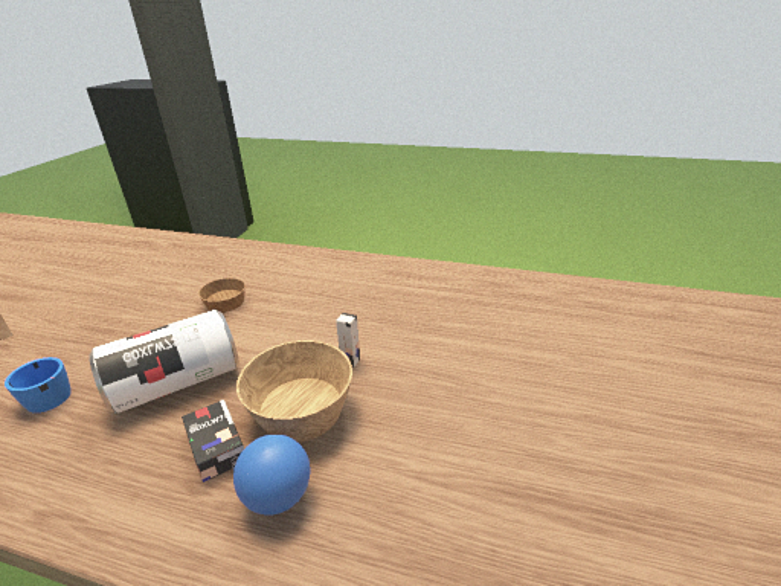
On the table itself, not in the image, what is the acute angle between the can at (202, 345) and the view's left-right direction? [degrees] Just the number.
32

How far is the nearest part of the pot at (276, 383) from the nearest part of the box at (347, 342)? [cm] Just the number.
2.1

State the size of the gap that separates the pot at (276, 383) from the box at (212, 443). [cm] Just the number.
1.5

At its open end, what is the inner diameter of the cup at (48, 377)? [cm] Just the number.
4.2

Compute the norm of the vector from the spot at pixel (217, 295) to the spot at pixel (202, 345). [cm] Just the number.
18.3

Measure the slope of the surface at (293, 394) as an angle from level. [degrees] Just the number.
0

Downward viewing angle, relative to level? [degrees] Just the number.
32

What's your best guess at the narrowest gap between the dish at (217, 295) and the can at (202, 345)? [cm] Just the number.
7.0

